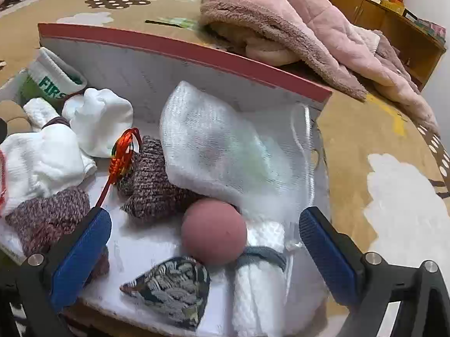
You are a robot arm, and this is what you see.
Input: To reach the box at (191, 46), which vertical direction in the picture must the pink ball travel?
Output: up
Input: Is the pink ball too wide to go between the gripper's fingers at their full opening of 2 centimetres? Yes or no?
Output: Yes
